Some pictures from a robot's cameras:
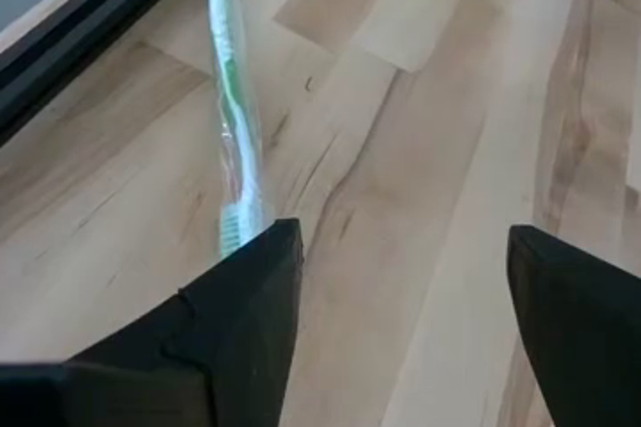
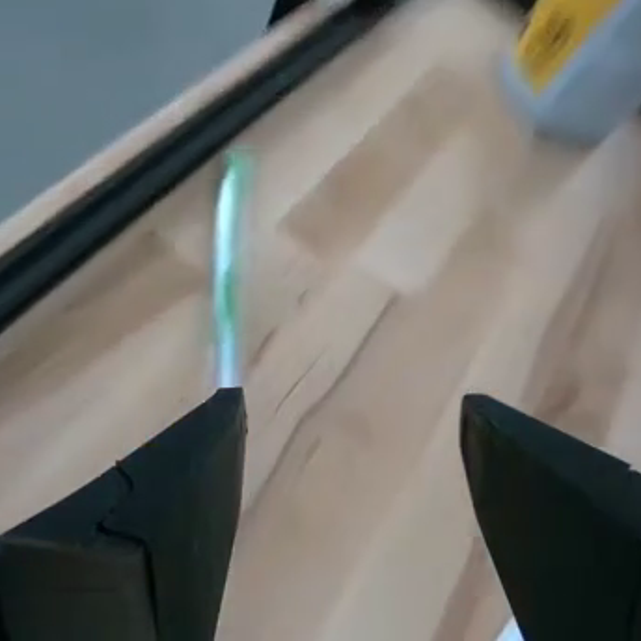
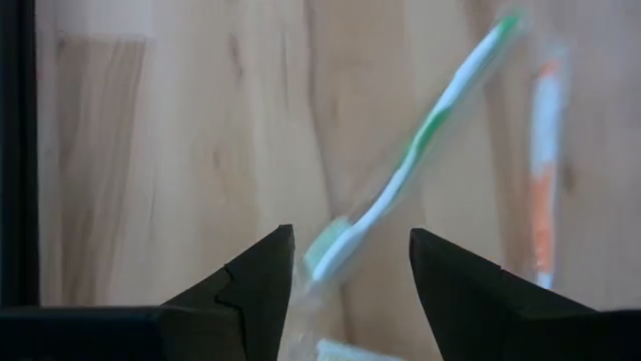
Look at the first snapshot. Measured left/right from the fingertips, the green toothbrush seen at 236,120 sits 6 cm left.
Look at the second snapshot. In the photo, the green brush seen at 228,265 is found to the left of the gripper.
